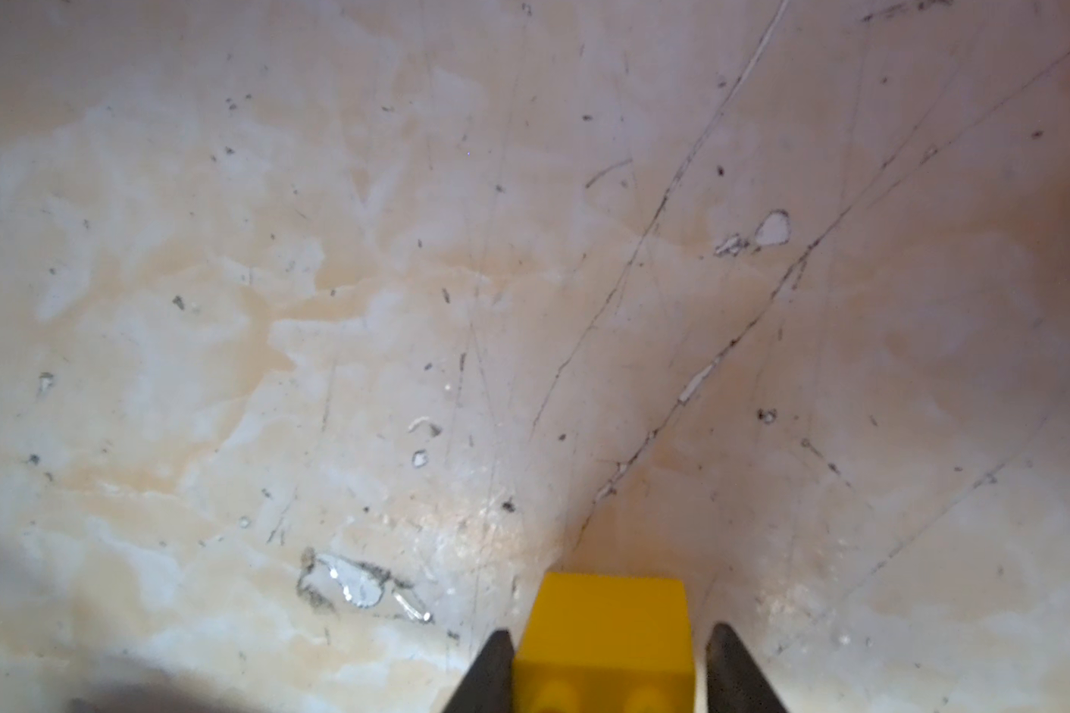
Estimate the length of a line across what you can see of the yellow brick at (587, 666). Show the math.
Actual size ≈ 3.1 cm
Opposite edges: (514, 662), (694, 672)
Size in pixels = √((694 − 514)² + (672 − 662)²) = 180 px
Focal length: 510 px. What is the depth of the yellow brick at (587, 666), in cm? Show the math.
Distance = focal length × actual size ÷ size in pixels = 510 × 3.1 ÷ 180 = 8.8 cm
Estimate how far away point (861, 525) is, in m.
0.109
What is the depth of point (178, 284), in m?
0.114
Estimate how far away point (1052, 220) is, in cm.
10.0
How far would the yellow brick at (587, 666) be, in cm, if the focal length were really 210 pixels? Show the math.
Distance = focal length × actual size ÷ size in pixels = 210 × 3.1 ÷ 180 = 3.6 cm
